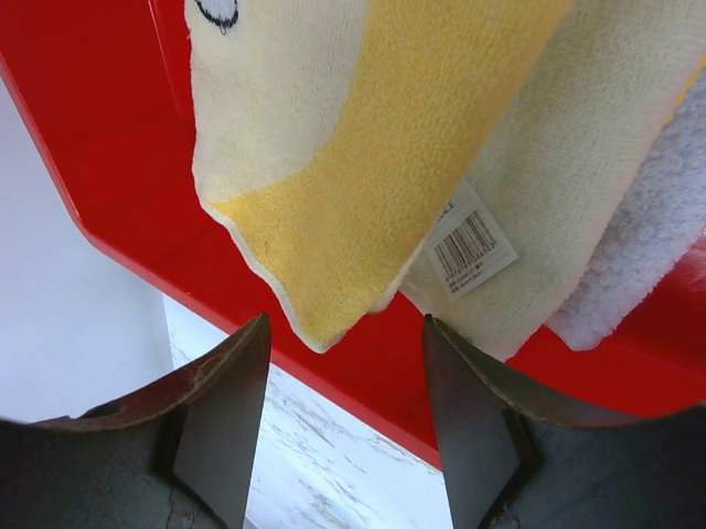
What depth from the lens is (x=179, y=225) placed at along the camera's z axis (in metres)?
0.233

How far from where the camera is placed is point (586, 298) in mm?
128

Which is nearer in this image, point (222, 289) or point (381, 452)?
point (222, 289)

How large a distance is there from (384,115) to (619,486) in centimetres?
9.1

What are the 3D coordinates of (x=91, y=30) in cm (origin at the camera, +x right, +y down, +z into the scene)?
(-12.3, -11.1, 20.1)

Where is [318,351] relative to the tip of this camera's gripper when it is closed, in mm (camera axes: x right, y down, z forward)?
(-10, 11, 9)

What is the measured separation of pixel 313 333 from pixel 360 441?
0.760ft

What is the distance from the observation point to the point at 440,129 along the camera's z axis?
10.1cm

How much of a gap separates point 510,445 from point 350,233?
0.079m

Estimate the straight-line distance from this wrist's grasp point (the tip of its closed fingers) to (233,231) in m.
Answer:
0.066

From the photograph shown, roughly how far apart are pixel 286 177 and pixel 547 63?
0.291ft

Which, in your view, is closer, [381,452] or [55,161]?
[55,161]

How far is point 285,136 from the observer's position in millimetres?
145

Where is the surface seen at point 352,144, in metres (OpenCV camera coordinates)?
(0.000, -0.034, 0.122)

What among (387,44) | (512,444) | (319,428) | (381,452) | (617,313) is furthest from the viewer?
(319,428)

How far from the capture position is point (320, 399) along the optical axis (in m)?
0.355

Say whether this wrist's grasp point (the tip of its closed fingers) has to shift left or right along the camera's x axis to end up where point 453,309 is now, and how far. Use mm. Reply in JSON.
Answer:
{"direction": "right", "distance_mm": 36}

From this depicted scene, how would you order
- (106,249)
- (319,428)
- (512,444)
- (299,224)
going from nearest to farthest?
(512,444) → (299,224) → (106,249) → (319,428)

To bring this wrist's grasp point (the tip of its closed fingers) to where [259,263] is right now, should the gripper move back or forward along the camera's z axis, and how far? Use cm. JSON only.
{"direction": "forward", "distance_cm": 2.1}

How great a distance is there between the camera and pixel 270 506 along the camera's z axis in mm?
663

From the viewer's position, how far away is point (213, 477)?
8.7 centimetres

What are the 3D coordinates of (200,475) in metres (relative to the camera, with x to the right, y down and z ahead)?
(-0.028, 0.039, 0.080)

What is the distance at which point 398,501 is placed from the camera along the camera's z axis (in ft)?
1.214

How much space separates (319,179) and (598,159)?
0.079 m

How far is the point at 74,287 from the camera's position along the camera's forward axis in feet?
1.228

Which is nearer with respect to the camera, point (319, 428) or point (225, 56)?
point (225, 56)

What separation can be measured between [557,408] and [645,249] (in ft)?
0.229
